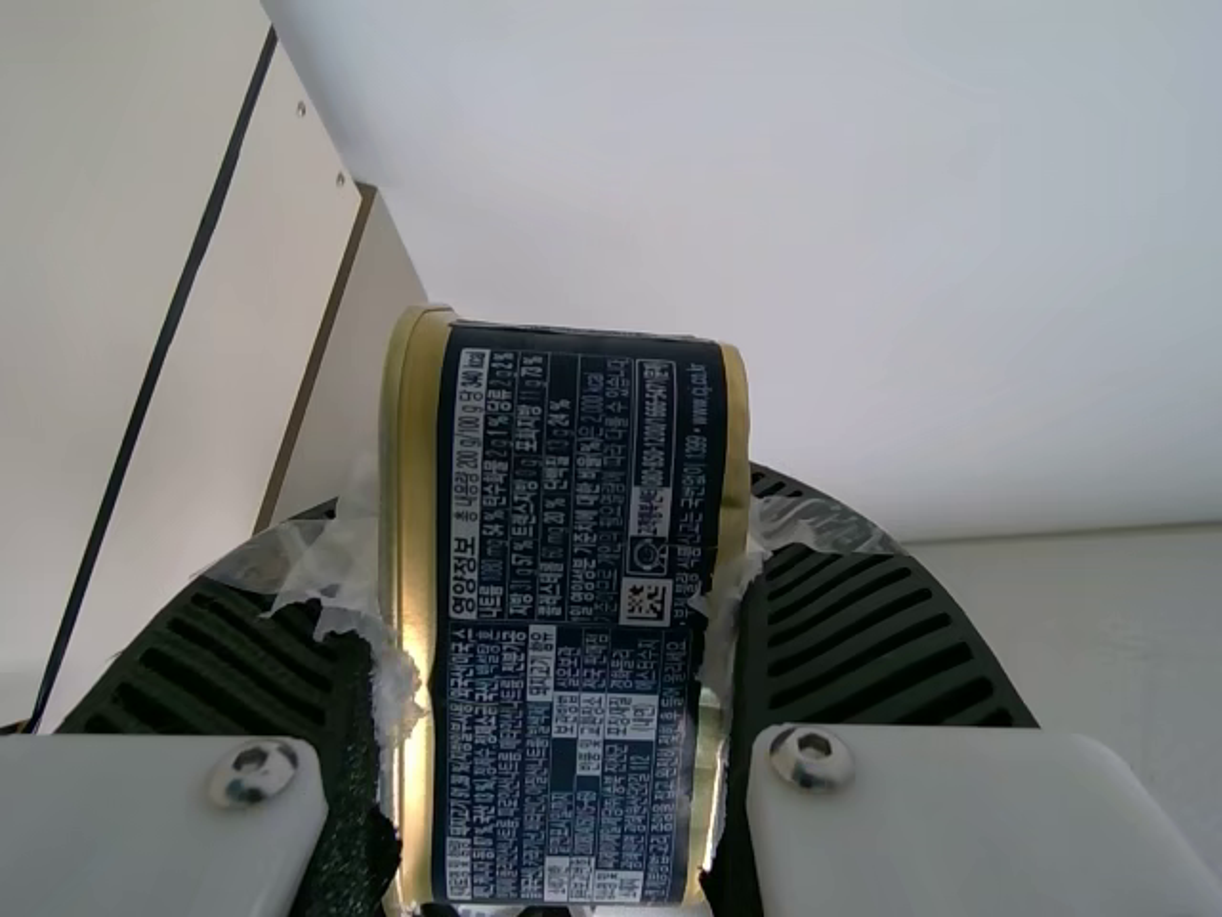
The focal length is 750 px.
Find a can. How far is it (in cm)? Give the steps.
Position in the image: (583, 612)
Endpoints: (382, 606), (690, 606)
Size in the image = 690 - 382 = 308 px
Real size ~ 4.1 cm
Distance from the camera = focal length * real size / size in the image = 750 * 4.1 / 308 = 10.0 cm
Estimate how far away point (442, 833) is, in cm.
10.4
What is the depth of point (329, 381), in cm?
90.8
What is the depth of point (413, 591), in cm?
9.8
